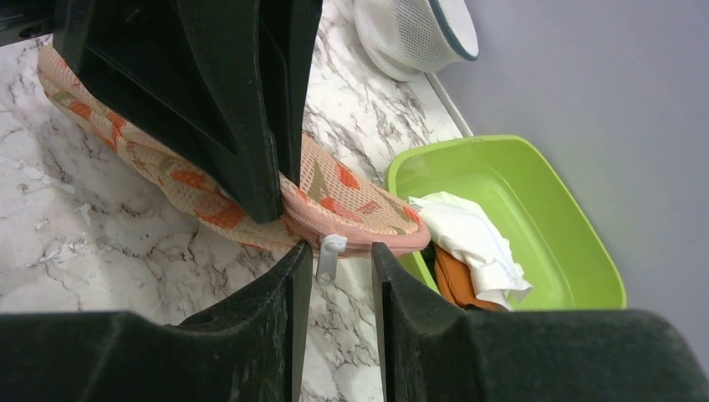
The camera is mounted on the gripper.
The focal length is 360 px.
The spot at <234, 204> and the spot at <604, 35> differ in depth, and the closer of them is the spot at <234, 204>.
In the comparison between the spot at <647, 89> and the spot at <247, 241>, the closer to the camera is the spot at <247, 241>.
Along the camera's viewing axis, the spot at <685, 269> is 18.4 inches out.
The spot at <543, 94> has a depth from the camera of 21.5 inches.
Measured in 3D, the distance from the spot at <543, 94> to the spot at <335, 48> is 12.6 inches.
